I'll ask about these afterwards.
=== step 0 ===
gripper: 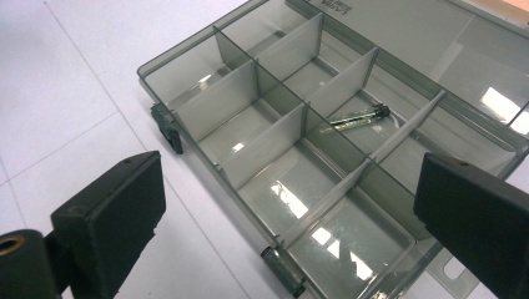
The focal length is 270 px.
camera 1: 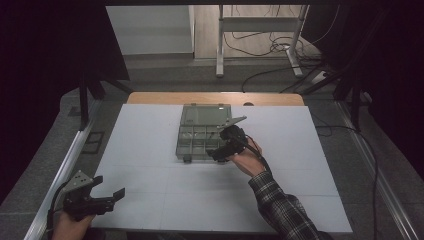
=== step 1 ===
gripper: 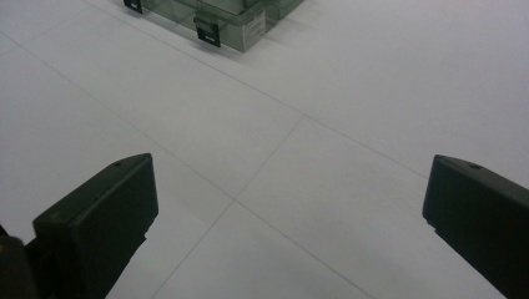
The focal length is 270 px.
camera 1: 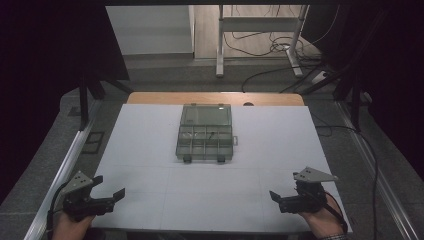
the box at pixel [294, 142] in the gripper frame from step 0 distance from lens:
7.3 inches.
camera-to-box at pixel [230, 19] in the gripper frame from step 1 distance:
9.4 inches.
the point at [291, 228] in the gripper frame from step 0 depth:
4.9 inches.
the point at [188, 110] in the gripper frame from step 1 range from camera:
9.2 inches.
